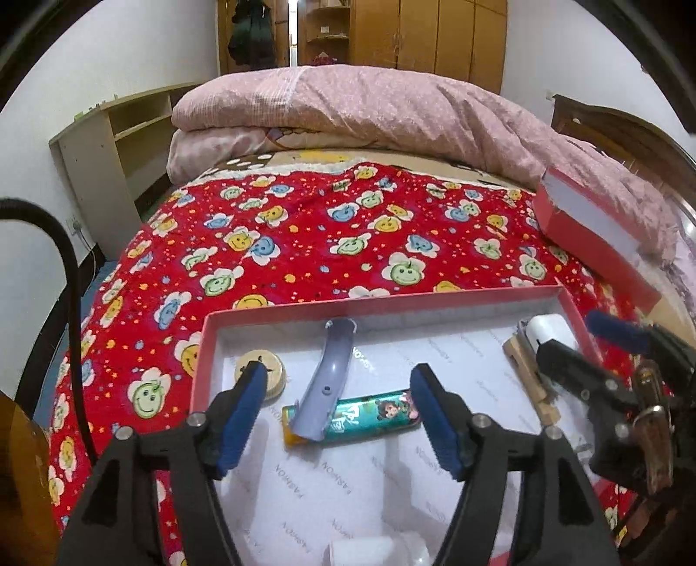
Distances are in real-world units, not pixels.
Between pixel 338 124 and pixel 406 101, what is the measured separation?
0.590 ft

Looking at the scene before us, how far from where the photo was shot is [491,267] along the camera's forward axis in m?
0.237

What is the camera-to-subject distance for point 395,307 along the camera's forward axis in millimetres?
163

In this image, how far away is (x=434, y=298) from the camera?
0.531ft

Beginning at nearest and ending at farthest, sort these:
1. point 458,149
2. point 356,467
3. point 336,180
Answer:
point 356,467
point 336,180
point 458,149

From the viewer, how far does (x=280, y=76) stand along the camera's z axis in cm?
48.9

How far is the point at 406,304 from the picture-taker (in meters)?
0.162

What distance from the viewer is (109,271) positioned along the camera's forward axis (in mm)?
959

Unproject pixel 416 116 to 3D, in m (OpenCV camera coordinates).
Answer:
(0.179, -0.407, 0.477)

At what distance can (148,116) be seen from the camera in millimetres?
901

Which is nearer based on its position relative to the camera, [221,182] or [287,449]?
[287,449]

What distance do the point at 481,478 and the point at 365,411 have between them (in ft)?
0.298

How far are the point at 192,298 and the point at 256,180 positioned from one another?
25.2 cm

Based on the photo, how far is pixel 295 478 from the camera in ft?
0.395

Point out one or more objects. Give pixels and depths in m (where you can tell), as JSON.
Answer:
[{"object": "black cable", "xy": [73, 290]}, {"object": "folded pink quilt", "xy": [391, 113], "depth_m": 0.471}, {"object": "round wooden cap", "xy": [274, 364], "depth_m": 0.149}, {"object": "wardrobe", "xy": [431, 34]}, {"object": "teal lighter", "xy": [374, 416], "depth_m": 0.134}, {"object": "red patterned blanket", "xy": [304, 235], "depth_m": 0.265}]

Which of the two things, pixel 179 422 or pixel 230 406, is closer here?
pixel 230 406

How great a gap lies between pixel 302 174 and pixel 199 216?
16.7cm

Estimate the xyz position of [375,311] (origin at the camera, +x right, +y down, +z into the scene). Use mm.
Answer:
(23, 8, 162)
